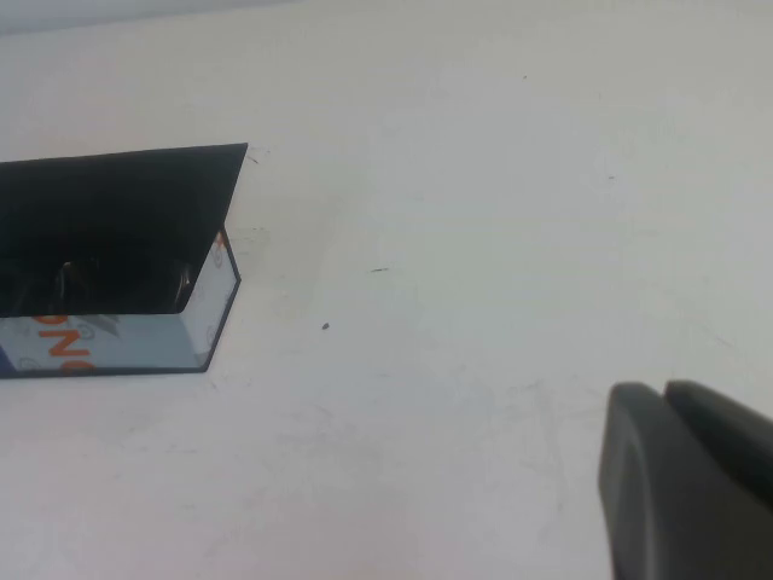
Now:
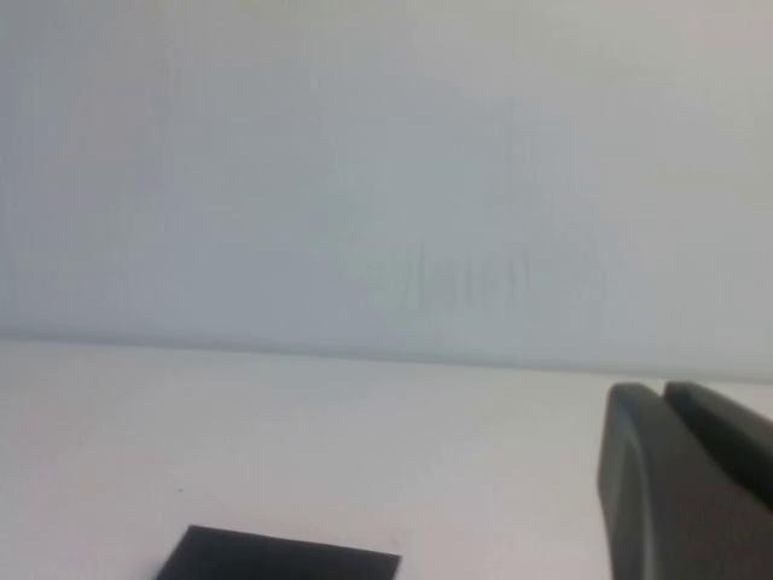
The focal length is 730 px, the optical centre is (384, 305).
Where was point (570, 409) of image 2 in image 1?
[443, 19]
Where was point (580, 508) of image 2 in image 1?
[457, 102]
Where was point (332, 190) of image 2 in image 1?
out of view
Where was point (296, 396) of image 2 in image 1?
[109, 59]
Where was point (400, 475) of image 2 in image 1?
[242, 110]
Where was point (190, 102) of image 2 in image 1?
out of view
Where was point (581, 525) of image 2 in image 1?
[459, 117]
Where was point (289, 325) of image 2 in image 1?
out of view
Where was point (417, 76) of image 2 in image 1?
out of view
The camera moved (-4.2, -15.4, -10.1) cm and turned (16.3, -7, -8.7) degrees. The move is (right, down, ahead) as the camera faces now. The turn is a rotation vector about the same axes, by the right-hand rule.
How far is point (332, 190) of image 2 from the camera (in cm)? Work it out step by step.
Same point in image 1: out of view, so can't triangulate
Estimated depth ≈ 80.0 cm
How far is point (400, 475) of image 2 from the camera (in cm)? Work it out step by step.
Same point in image 1: (242, 110)
Lens distortion: small
Without the rotation = (242, 110) rotated by (-16.3, 7, 8.7) degrees = (351, 311)
Disparity in y = 311 - 475 = -164 px
Pixels from centre = 311 - 305 = 6 px
Depth = (focal length * move down - pixels from centre * move ahead) / disparity = (730 * (-15.4) - 6 * (-10.1)) / (-164) = (-11242 - (-60.6)) / (-164) = -11181.4 / (-164) = 68.2 cm
